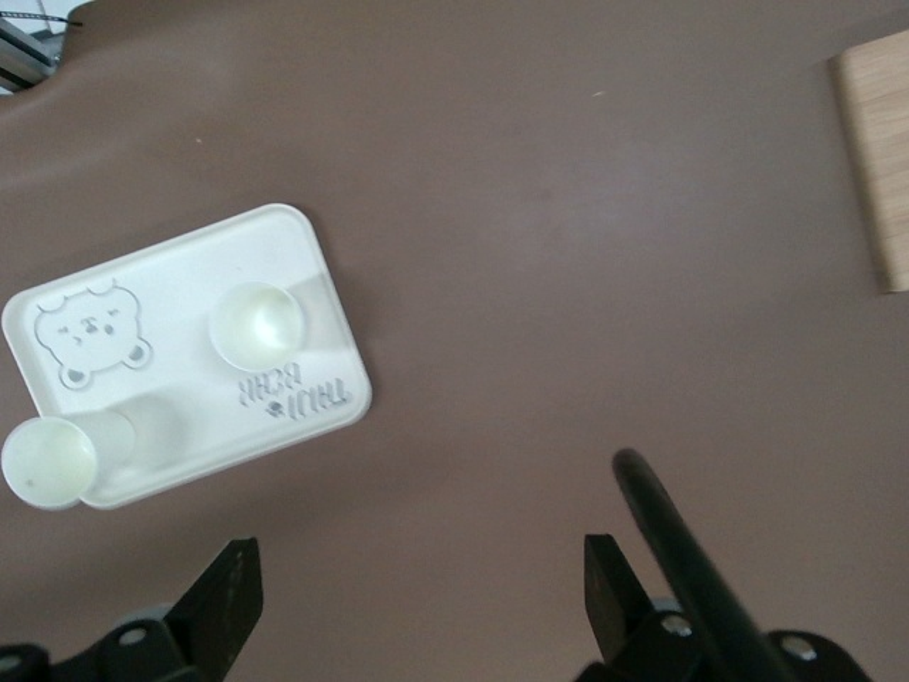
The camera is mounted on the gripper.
Is the white cup located at 54,455's pixel x-coordinate less than half the image width?
Answer:
yes
Before grasping, the arm should get the white cup located at 54,455 into the image centre. Should the camera yaw right or left?
Answer:
left
If the image were cropped to keep only x >= width / 2, would the tray located at 111,334 be cut out?
Answer:
yes
If the robot shifts sideways to the camera's left, does it go away from or toward the tray located at 111,334?
Answer:
toward
